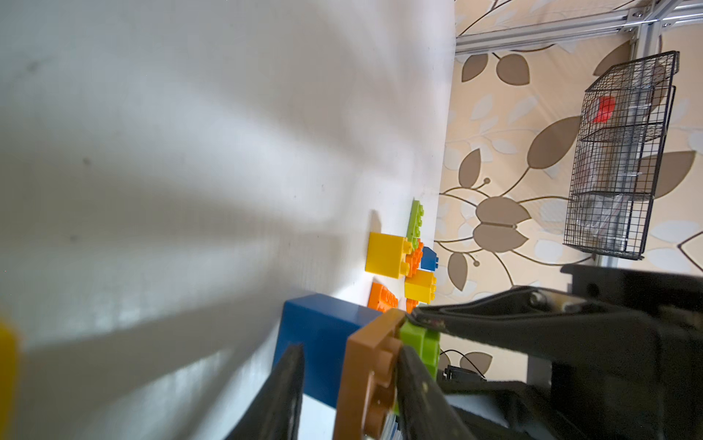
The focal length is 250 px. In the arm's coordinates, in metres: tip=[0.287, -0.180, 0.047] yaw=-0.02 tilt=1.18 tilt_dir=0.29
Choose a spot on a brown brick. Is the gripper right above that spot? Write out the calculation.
Brown brick: pixel (367, 380)
Where the gripper would land: (326, 350)
Error right in the picture: about -0.021 m (measured parallel to the ground, though from here the point appears right of the landing spot)
Error up in the picture: about 0.014 m (measured parallel to the ground, though from here the point appears below the landing spot)
Picture right, in the arm's axes = (cos(yaw), sin(yaw)) = (cos(-0.02), sin(-0.02)) = (1.000, -0.020)
Picture up, in the arm's axes = (-sin(yaw), cos(yaw)) = (0.020, 1.000)
Move = error right * picture right + error up * picture up = -0.021 * (1.000, -0.020) + 0.014 * (0.020, 1.000) = (-0.021, 0.014) m
New position = tip + move = (0.287, -0.180) + (-0.021, 0.014) = (0.266, -0.166) m
Length of the move = sqrt((-0.021)^2 + 0.014^2) = 0.025 m
Lined up (within 0.02 m)? 0.025 >= 0.02, so no
